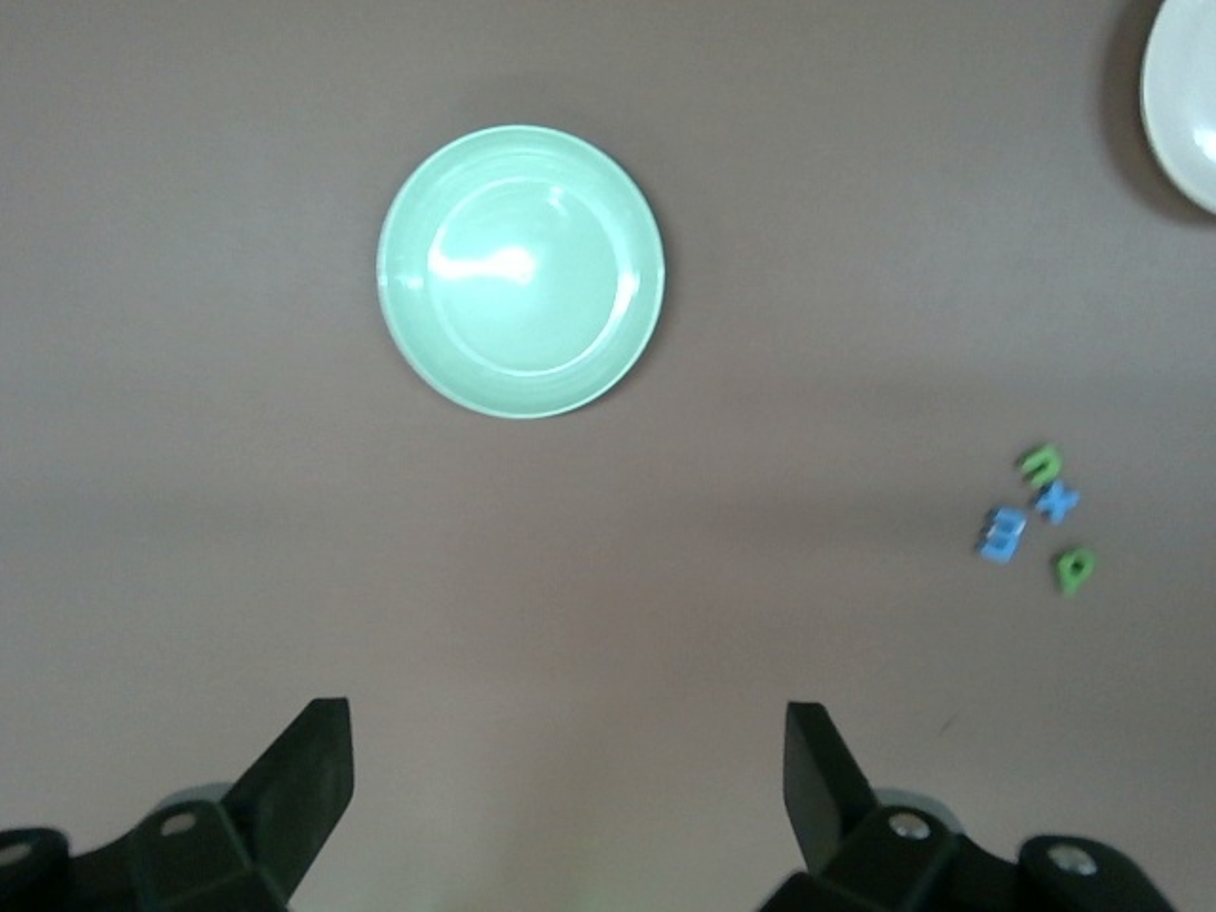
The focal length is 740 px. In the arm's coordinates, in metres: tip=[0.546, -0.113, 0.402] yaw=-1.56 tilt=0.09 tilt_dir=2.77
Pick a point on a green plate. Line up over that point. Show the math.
Green plate: pixel (521, 247)
Where the gripper would land: (618, 455)
Gap right in the picture ~ -0.066 m
Gap up in the picture ~ 0.155 m
Picture right, in the arm's axes = (cos(yaw), sin(yaw)) = (cos(-1.56), sin(-1.56)) = (0.011, -1.000)
Picture up, in the arm's axes = (-sin(yaw), cos(yaw)) = (1.000, 0.011)
Move = gap right * picture right + gap up * picture up = -0.066 * (0.011, -1.000) + 0.155 * (1.000, 0.011) = (0.154, 0.068) m
Goal = tip + move = (0.546, -0.113) + (0.154, 0.068) = (0.700, -0.045) m
Distance to move = sqrt(0.154**2 + 0.068**2) = 0.168 m
Lined up before moving (within 0.02 m)? 0.168 >= 0.02, so no
